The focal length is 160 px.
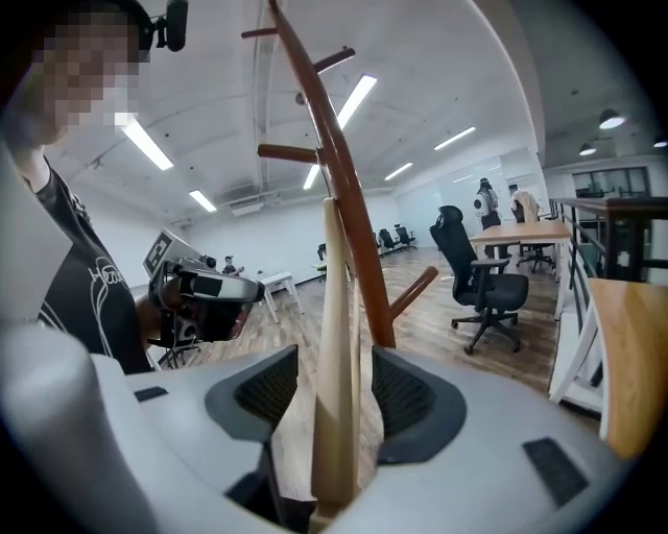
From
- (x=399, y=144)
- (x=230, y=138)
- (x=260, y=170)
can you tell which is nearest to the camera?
(x=230, y=138)

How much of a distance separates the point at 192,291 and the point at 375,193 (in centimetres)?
648.9

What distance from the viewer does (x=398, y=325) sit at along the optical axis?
1.611m

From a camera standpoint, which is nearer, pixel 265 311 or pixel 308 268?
pixel 265 311

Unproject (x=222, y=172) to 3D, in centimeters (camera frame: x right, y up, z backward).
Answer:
(-248.9, 214.1, -278.1)

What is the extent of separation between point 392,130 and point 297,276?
16.705 feet

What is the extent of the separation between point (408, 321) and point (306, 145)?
13.404 ft

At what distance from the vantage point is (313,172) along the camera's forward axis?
131.63 inches

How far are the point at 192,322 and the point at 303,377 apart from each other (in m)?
1.422

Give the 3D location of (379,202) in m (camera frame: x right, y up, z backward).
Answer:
(1.763, 2.531, -5.734)

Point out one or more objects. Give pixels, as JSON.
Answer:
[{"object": "wooden hanger", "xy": [336, 304]}]

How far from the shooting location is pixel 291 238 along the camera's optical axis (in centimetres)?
493.5

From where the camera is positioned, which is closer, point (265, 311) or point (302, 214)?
point (265, 311)

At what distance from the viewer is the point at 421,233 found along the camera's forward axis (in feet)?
17.977

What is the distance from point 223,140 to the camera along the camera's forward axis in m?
1.961

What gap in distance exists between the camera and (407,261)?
4.298m

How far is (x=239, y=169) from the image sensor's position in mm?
2943

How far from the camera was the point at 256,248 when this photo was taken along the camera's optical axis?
14.982 ft
